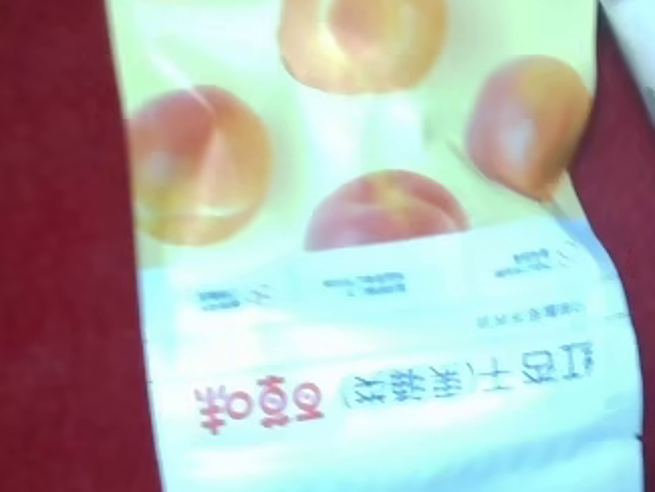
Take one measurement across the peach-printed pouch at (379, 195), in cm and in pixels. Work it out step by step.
True size ≈ 12.5 cm
Edge pixels: (135, 223), (568, 175)
Size in pixels = √((568 − 135)² + (223 − 175)²) = 436 px
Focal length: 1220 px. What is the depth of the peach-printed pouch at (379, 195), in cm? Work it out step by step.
Distance = focal length × true size / size in pixels = 1220 × 12.5 / 436 = 35.0 cm
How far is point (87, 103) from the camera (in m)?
0.344
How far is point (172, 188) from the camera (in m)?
0.341
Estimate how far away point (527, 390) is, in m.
0.341
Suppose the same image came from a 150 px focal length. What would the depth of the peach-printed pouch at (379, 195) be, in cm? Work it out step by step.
Distance = focal length × true size / size in pixels = 150 × 12.5 / 436 = 4.3 cm
